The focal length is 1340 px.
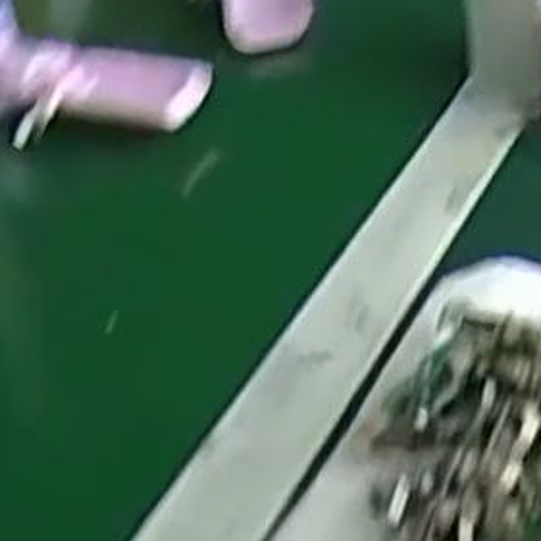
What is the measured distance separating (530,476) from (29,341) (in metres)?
0.487

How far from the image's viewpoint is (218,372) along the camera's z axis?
830mm

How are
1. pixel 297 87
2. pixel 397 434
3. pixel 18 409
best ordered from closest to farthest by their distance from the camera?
pixel 397 434
pixel 297 87
pixel 18 409

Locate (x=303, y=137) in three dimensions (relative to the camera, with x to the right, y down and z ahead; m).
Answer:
(0.018, -0.073, 0.734)

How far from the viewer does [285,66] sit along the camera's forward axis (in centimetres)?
72.2

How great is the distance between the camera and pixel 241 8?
744 mm

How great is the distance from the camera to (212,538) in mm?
463

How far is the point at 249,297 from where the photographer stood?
0.808 meters

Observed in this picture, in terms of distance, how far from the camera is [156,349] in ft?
2.761

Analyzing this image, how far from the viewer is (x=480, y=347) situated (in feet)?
1.597

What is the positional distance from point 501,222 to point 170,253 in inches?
9.15

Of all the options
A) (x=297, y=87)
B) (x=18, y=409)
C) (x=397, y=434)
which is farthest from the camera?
(x=18, y=409)

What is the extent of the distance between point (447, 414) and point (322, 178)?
0.979ft

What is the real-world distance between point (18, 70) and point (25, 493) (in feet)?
0.984

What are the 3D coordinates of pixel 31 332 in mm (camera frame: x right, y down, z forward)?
(-149, 38, 859)

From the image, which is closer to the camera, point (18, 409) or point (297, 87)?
point (297, 87)

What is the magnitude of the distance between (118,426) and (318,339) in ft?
1.135

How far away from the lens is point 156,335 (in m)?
0.838

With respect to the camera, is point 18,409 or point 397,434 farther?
point 18,409

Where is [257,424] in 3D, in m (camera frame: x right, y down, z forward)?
(-0.005, 0.056, 0.496)

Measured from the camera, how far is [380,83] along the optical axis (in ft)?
2.400

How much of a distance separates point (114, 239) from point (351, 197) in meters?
0.170
